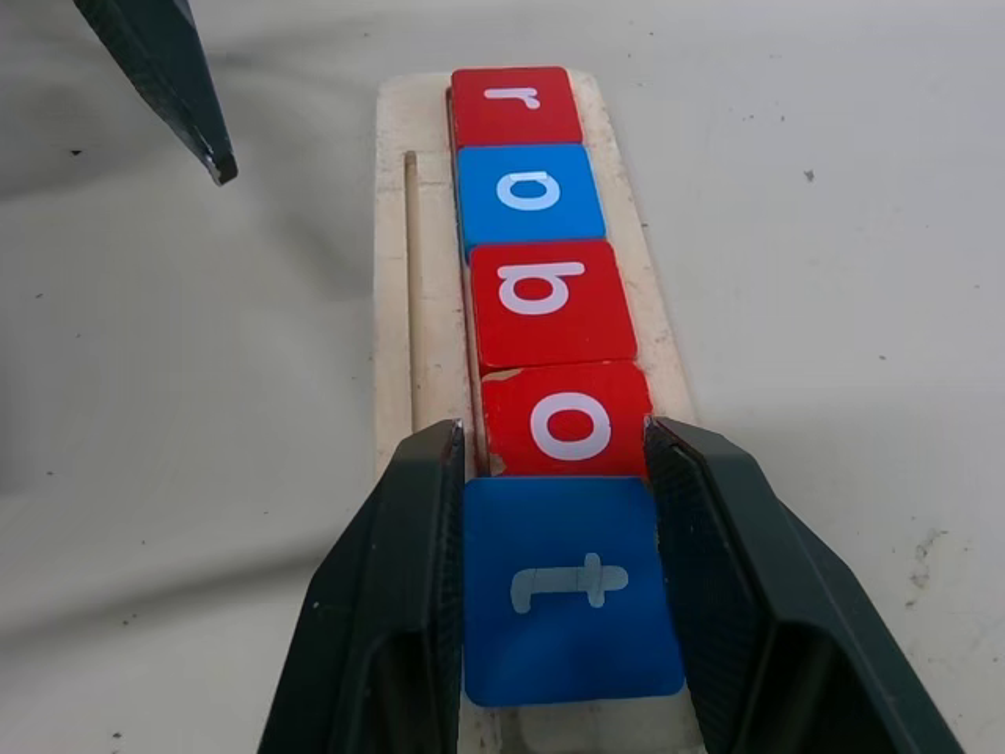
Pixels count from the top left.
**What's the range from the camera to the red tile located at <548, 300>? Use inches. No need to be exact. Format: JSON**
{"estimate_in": 5}

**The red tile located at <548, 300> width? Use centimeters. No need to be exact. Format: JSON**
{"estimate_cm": 3}

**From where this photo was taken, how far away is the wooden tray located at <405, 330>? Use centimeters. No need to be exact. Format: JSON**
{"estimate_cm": 13}

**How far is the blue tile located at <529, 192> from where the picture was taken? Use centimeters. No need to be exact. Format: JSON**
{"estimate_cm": 14}

